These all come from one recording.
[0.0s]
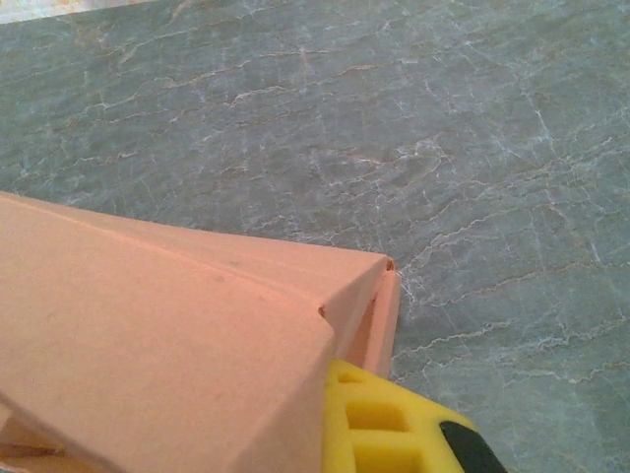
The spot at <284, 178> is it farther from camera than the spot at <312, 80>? No
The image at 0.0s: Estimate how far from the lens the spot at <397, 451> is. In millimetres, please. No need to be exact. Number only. 59
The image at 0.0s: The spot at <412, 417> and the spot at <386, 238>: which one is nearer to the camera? spot at <412, 417>
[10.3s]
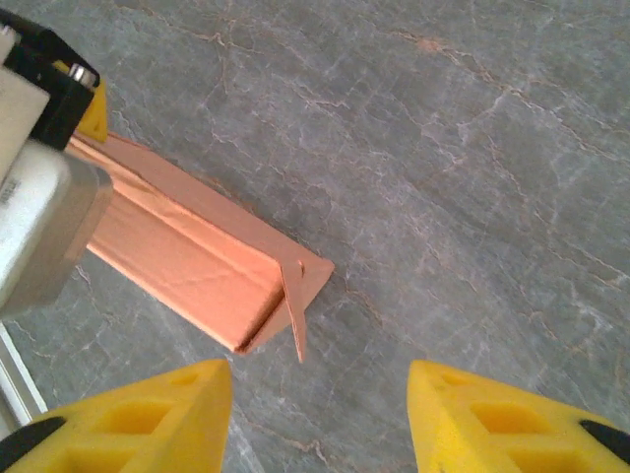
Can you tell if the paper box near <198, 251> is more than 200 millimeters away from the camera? No
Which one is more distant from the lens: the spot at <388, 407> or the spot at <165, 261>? spot at <388, 407>
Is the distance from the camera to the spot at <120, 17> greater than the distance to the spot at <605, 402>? Yes
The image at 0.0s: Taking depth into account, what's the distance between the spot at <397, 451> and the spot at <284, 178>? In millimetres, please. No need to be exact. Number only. 199
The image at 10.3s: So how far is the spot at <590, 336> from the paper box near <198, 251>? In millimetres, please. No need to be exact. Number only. 239
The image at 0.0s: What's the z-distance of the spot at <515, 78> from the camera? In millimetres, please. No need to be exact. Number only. 247
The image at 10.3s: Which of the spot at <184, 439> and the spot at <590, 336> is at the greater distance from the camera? spot at <590, 336>
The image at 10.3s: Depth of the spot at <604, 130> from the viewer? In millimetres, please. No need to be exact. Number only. 249
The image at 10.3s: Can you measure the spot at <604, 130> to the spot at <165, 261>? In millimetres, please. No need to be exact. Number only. 277
